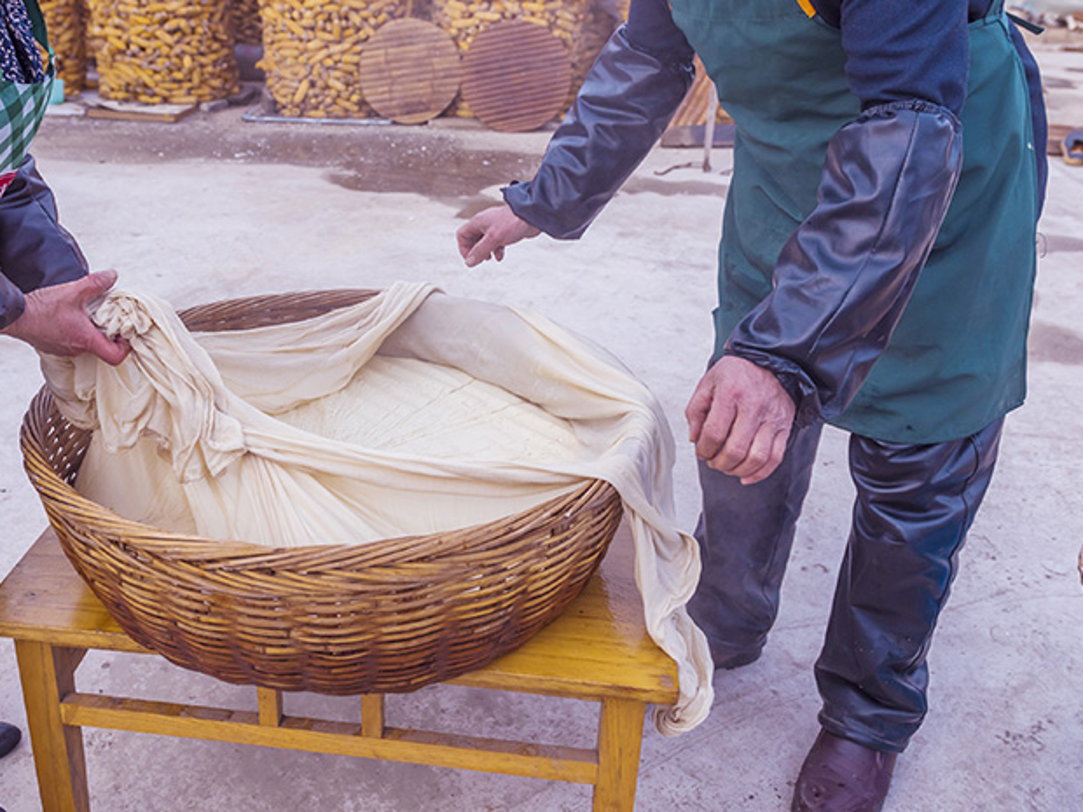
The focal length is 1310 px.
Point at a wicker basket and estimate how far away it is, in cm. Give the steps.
Position in the image: (320, 585)
Opposite edges: (58, 533), (566, 601)
Size in the image = √((566 - 58)² + (601 - 533)²) = 513 px
Physical size ≈ 47.8 cm
Distance from the camera = focal length × physical size / size in the image = 1310 × 47.8 / 513 = 122.1 cm
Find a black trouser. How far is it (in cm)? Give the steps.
Position in the image: (869, 577)
Opposite edges: (820, 723), (1001, 419)
Size in the image = √((1001 - 820)² + (723 - 419)²) = 354 px
Physical size ≈ 43.7 cm
Distance from the camera = focal length × physical size / size in the image = 1310 × 43.7 / 354 = 161.7 cm
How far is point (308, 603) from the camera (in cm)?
118.5
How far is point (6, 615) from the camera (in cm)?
139.7
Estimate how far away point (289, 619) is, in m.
1.196
